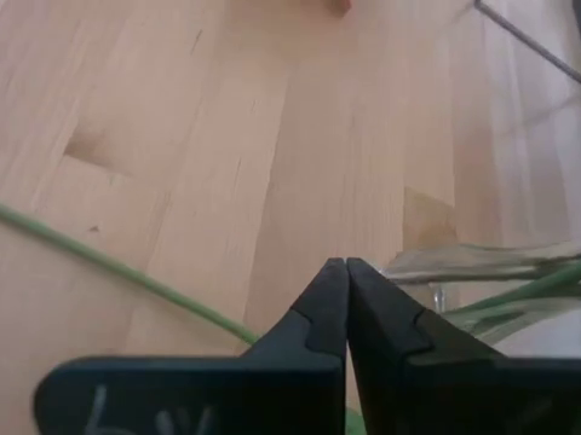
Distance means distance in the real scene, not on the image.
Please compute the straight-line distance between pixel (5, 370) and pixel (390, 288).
13.7 centimetres
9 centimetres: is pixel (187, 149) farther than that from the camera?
Yes
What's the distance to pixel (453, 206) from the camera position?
27.9 centimetres
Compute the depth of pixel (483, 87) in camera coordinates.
35.2 centimetres
